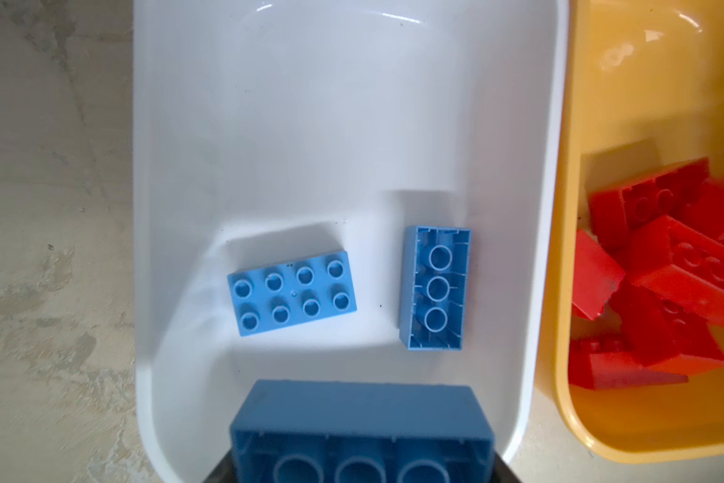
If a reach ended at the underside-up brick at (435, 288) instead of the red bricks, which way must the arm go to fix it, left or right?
right
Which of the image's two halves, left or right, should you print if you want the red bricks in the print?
right
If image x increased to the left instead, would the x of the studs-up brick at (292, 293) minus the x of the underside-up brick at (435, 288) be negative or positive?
positive
